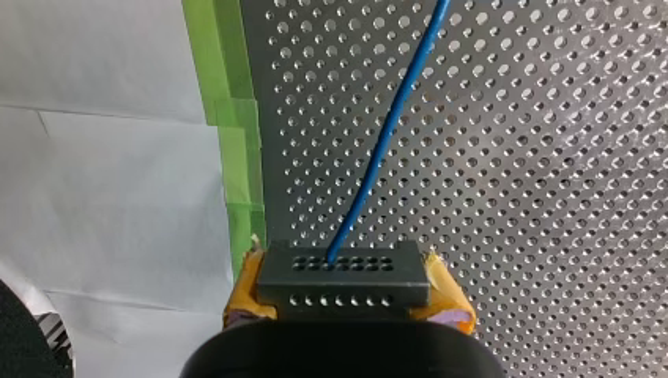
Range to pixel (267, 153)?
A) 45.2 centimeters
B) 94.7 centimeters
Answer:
A)
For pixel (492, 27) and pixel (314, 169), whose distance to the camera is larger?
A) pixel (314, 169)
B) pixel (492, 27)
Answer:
A)
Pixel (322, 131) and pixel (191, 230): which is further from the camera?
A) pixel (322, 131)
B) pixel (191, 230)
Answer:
B)
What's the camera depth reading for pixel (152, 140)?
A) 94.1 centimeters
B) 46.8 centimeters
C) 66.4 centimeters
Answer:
B)
